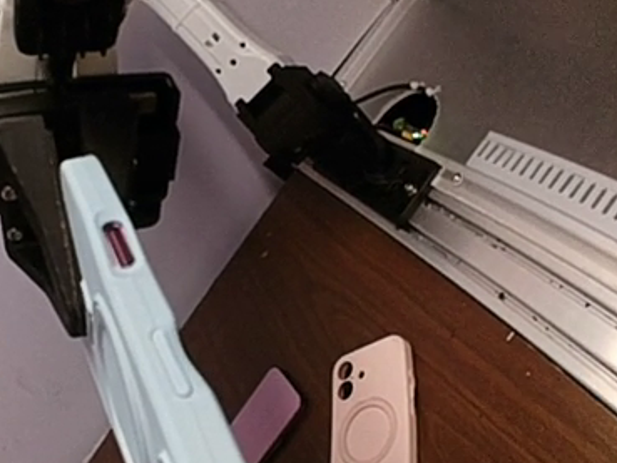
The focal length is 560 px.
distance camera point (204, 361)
25.6 inches.
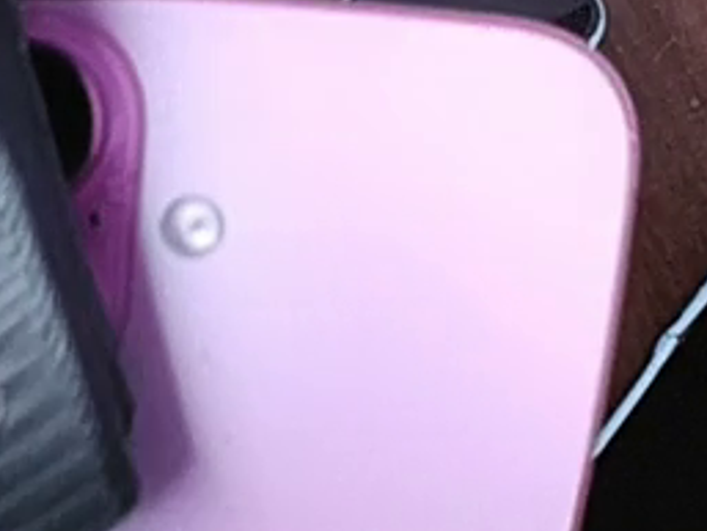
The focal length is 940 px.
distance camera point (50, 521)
3.2 inches.
